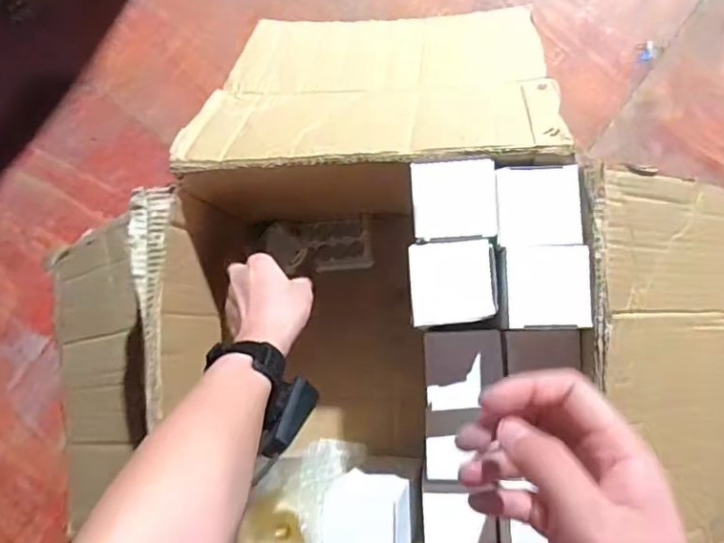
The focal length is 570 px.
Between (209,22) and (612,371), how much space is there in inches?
27.67

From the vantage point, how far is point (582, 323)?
0.488m

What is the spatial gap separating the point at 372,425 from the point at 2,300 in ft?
1.762

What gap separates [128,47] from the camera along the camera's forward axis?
82.4 centimetres

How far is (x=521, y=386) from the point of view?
27.4cm

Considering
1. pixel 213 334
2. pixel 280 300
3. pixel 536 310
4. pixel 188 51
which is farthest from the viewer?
pixel 188 51

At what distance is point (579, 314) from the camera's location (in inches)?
19.25

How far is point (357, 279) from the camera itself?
0.748 metres

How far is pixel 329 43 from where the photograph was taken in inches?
29.14

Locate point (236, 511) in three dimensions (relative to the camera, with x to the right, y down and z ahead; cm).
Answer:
(-7.9, 15.3, 36.7)

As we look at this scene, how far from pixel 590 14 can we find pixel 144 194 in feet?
1.970

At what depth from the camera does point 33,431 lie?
800 mm

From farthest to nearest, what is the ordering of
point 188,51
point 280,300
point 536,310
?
point 188,51 > point 280,300 > point 536,310

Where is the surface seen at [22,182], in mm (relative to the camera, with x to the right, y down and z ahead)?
(-474, -124, 836)

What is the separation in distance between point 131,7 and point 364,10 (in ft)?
1.091

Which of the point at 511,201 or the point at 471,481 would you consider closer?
the point at 471,481

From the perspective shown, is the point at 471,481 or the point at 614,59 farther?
the point at 614,59

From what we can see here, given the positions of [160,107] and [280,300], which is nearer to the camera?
[280,300]

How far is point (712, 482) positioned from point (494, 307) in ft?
1.027

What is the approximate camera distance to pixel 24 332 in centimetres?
81.6

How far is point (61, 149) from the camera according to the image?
0.828m

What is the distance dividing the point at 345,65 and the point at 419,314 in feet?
1.178

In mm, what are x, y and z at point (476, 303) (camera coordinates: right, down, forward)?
(101, 29, 495)
